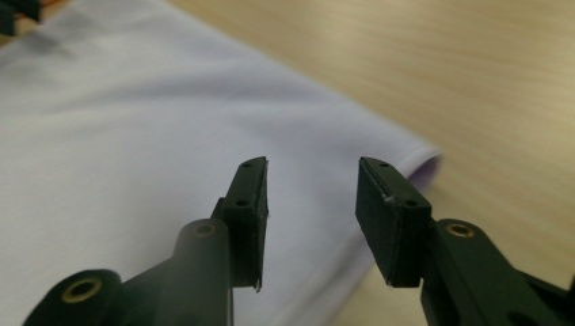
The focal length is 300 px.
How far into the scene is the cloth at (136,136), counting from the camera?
Approx. 20.8 centimeters.

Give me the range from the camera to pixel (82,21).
Approx. 31.6 centimeters.

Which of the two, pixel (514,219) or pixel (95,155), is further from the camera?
Pixel (95,155).

